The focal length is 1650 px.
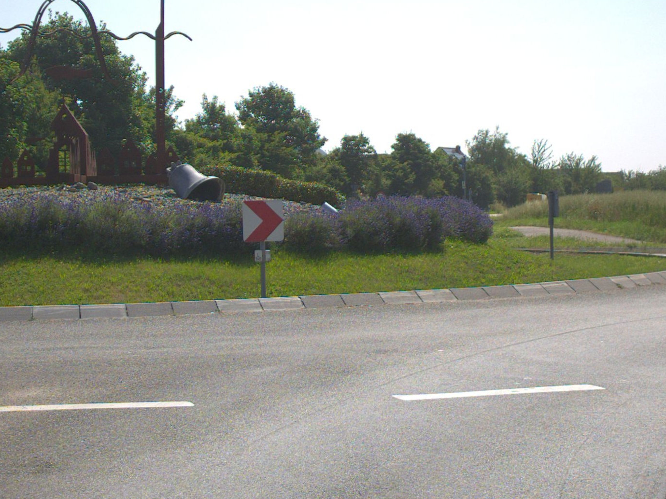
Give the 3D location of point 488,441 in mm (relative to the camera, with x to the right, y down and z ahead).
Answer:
(925, 1134, 9885)

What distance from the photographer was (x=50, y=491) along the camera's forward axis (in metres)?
8.27

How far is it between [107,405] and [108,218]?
36.3 ft

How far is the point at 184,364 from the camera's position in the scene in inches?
532

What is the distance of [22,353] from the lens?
14.4m

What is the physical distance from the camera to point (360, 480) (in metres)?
8.62

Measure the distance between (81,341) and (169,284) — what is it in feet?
18.0

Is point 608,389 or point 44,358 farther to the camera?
point 44,358

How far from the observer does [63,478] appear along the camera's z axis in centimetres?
857

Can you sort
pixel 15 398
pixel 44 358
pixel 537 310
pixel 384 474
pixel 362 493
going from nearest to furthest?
pixel 362 493
pixel 384 474
pixel 15 398
pixel 44 358
pixel 537 310

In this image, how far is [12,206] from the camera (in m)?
22.2

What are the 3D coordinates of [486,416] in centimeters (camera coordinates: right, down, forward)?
(100, 108, 1087)

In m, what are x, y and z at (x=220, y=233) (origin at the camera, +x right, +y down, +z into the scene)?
(-1.54, -0.22, 22.63)

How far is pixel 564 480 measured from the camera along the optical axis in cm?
867

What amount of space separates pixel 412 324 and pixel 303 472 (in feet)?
25.3

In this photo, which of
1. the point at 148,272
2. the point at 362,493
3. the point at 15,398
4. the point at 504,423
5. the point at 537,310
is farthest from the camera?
the point at 148,272

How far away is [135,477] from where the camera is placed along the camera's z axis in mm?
8646

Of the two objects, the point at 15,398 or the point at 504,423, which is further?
the point at 15,398

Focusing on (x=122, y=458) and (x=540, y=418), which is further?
(x=540, y=418)

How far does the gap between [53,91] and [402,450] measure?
62237 mm

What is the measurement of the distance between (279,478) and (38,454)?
4.79 ft

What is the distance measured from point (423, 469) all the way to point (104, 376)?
454 cm

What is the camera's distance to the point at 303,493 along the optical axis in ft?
27.1
